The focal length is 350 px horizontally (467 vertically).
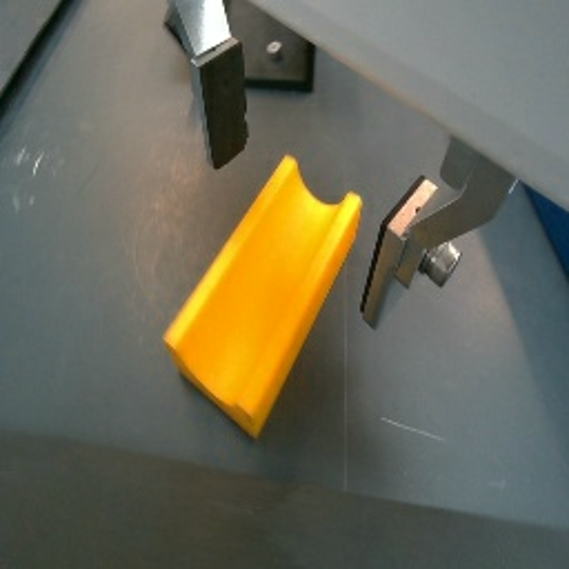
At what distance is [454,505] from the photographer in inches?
5.74

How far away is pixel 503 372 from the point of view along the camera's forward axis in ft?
0.556

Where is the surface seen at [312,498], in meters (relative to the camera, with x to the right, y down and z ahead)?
(0.014, 0.064, 0.138)

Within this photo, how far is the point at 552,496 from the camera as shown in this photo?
0.482 feet

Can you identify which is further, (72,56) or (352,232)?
(72,56)

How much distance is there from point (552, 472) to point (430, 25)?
161 millimetres

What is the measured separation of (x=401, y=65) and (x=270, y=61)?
221 mm

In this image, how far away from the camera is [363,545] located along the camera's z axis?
0.120m

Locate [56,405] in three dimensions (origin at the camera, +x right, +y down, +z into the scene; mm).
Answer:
(-107, 44, 166)

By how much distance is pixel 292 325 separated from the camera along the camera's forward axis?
0.151 meters

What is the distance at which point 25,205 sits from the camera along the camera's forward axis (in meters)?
0.218

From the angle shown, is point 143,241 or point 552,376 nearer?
point 552,376

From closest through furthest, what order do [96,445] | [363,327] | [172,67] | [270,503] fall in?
[270,503] → [96,445] → [363,327] → [172,67]

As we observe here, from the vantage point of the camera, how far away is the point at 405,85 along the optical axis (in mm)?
69

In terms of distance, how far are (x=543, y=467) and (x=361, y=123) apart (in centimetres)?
18.3

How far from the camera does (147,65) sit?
0.276 meters

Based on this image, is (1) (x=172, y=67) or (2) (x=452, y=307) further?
(1) (x=172, y=67)

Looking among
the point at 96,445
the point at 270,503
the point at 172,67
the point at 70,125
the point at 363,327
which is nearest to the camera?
the point at 270,503

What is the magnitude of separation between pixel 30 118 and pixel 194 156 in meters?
0.130

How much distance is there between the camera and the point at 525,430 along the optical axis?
0.158 metres

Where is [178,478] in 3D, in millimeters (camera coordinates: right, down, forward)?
(-40, 59, 139)

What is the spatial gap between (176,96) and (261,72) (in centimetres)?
6.5

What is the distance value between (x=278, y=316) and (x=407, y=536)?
0.275 feet
